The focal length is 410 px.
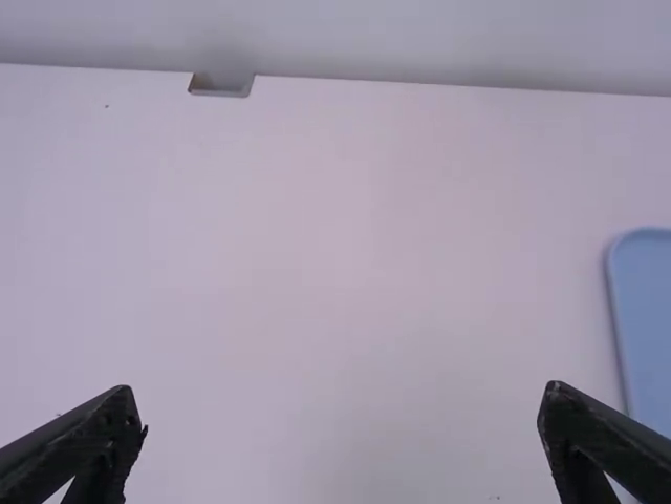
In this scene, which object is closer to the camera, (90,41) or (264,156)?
(264,156)

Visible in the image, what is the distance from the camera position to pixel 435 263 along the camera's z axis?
1.043 ft

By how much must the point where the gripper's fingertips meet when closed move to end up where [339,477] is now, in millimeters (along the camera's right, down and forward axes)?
(1, 105, 165)

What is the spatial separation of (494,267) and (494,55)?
21.4cm

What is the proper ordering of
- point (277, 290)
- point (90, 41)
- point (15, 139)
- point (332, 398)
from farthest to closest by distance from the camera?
point (90, 41)
point (15, 139)
point (277, 290)
point (332, 398)

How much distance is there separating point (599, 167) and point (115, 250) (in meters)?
0.413

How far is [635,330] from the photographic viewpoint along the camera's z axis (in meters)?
0.284

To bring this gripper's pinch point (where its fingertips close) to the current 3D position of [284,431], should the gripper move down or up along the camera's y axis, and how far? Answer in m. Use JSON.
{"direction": "down", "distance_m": 0.081}

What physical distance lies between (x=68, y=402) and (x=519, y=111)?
17.31 inches

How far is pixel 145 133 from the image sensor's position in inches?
15.44

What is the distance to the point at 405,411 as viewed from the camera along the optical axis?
0.899 feet

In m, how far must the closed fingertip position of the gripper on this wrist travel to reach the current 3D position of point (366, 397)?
0.195

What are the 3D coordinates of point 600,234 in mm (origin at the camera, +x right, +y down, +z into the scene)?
(207, -17, 320)

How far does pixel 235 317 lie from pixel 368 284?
103 millimetres

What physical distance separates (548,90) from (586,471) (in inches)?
15.61

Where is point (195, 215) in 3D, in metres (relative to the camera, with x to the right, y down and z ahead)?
(-0.120, -0.035, 0.349)

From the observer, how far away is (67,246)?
0.343 m

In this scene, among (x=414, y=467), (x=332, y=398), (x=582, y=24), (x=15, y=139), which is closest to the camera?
(x=414, y=467)

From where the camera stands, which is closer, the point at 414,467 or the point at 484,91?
the point at 414,467

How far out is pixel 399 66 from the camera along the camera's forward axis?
0.411m

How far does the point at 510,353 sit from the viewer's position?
286mm

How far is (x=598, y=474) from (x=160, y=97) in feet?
1.484

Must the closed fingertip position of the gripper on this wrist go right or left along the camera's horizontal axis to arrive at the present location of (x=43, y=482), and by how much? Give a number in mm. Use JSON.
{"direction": "left", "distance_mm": 48}

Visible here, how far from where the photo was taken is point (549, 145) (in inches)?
14.16

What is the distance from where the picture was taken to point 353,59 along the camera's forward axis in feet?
1.349

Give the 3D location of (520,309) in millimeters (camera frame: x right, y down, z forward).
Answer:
(134, 38, 298)
